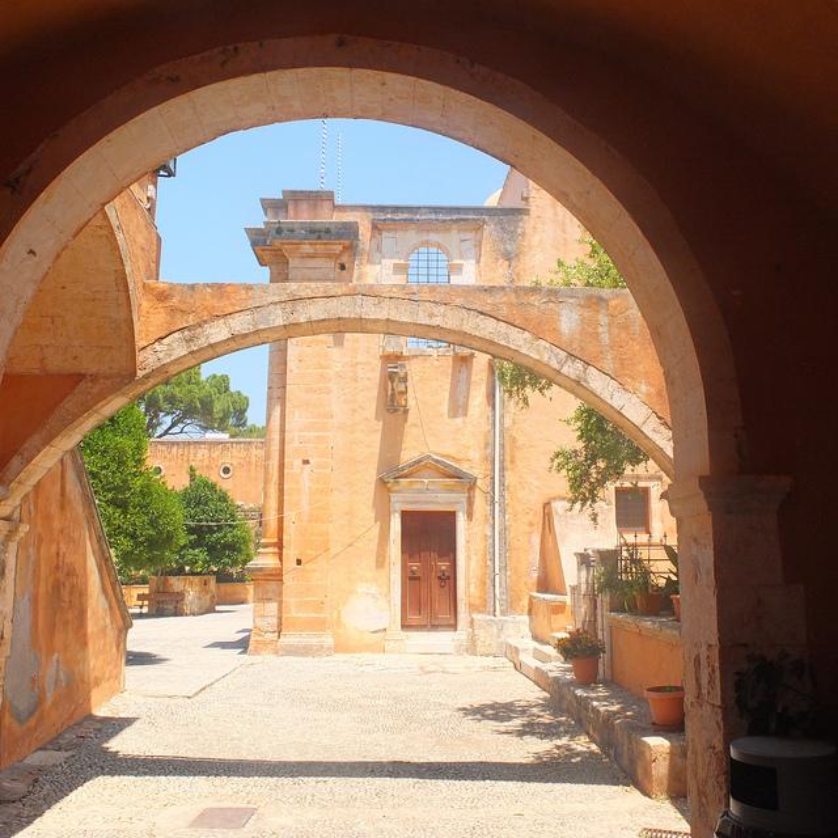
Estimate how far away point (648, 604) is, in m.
8.758
